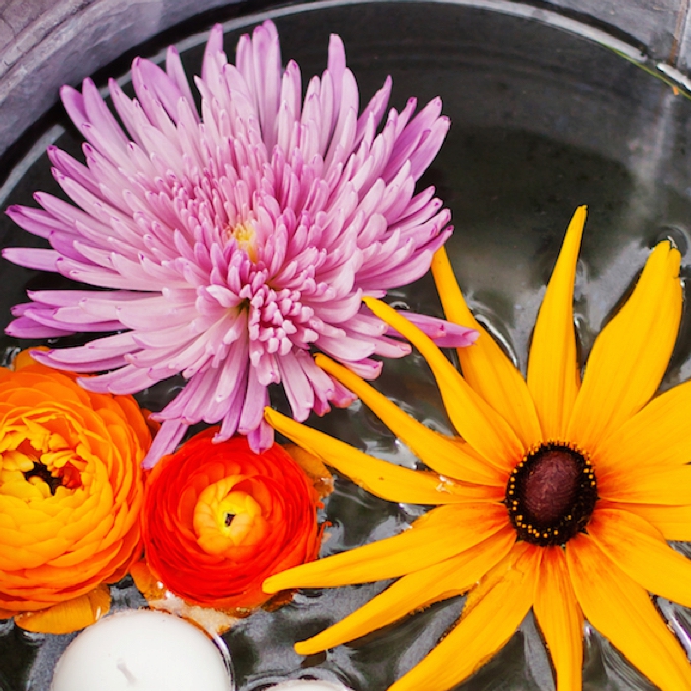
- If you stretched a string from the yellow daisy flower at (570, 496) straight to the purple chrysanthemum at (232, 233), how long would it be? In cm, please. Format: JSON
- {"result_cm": 10.9}
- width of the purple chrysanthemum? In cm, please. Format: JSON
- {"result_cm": 12.1}
